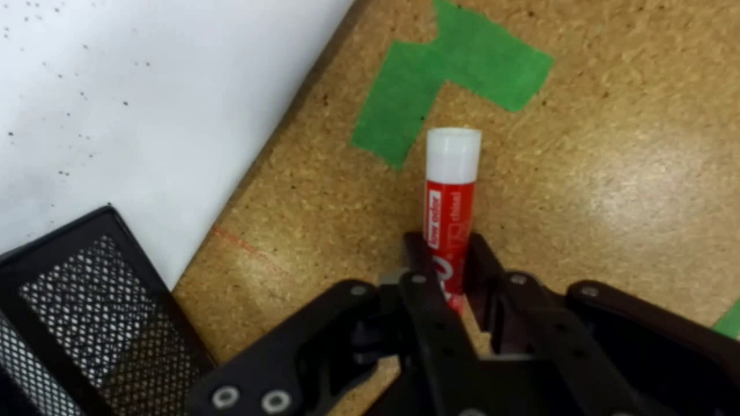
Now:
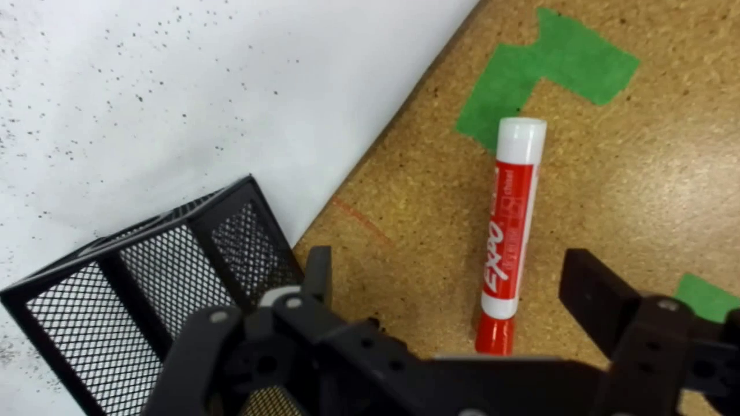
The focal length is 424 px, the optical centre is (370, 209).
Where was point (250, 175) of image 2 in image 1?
[108, 205]
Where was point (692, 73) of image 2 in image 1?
[610, 73]
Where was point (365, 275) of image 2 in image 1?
[262, 317]
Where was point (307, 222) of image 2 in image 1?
[185, 257]
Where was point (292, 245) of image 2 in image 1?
[171, 285]
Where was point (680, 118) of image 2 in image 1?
[601, 124]
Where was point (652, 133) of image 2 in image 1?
[573, 141]
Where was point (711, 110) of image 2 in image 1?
[634, 114]
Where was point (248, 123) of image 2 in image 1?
[97, 142]
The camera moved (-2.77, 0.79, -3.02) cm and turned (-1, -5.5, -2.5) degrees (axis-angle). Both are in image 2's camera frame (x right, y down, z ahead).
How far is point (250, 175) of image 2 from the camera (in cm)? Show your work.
Match in image 1: (108, 205)
Lens distortion: small
With the camera's turn undone = (108, 205) rotated by (1, 5.5, 2.5) degrees = (162, 188)
Parallax in x = 162 - 250 = -88 px
Pixels from centre = 162 - 370 = -208 px
Depth = (focal length × move right - pixels from centre × move ahead) / parallax = (424 × (-2.77) - (-208) × (-3.02)) / (-88) = (-1174.48 - 628.16) / (-88) = -1802.64 / (-88) = 20.5 cm
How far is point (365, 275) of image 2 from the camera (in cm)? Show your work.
Match in image 1: (262, 317)
Lens distortion: small
With the camera's turn undone = (262, 317) rotated by (1, 5.5, 2.5) degrees = (300, 303)
Parallax in x = 300 - 365 = -65 px
Pixels from centre = 300 - 370 = -70 px
Depth = (focal length × move right - pixels from centre × move ahead) / parallax = (424 × (-2.77) - (-70) × (-3.02)) / (-65) = (-1174.48 - 211.4) / (-65) = -1385.88 / (-65) = 21.3 cm
